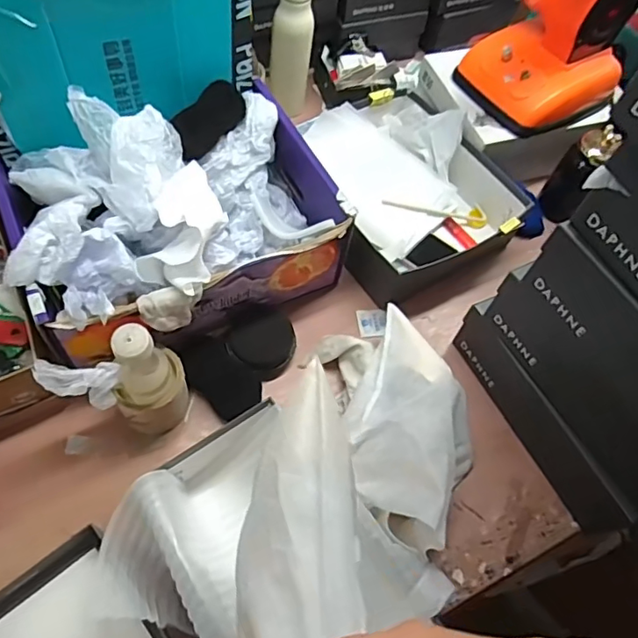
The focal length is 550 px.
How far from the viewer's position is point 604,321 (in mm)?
545

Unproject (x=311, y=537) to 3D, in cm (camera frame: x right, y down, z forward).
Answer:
(-0.5, 14.5, 36.5)

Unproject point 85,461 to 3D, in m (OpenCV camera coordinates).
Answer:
(-0.289, 0.176, 0.665)

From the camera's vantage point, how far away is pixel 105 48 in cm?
65.4

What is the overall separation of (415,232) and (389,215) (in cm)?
4.8

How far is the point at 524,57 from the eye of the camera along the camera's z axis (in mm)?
847

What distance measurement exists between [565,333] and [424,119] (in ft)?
1.440

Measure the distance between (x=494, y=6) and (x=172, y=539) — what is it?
106.4 centimetres

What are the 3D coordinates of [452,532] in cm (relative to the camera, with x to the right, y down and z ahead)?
(15.8, 25.6, 67.0)

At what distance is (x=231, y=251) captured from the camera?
0.691 metres

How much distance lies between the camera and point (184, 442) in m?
0.689

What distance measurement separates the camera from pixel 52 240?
608 mm

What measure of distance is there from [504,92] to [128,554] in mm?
810

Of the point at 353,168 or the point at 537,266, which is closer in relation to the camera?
the point at 537,266

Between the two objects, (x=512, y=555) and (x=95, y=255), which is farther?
(x=512, y=555)

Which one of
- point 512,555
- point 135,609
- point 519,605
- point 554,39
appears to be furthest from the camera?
point 519,605

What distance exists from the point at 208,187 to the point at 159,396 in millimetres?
267

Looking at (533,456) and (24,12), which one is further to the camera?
(533,456)

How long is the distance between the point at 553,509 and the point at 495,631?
58.6 centimetres

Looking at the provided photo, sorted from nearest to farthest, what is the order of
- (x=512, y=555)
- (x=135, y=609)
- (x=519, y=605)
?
(x=135, y=609) → (x=512, y=555) → (x=519, y=605)

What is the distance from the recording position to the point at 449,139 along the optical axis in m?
0.847

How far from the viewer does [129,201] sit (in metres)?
0.650

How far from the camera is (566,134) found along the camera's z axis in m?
0.857
